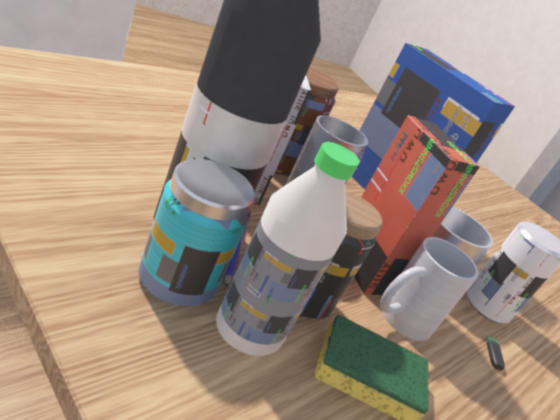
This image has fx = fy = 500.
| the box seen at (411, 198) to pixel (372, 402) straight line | 20.5cm. |
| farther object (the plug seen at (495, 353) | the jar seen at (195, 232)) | The plug. |
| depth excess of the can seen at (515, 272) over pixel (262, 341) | 15.8cm. |
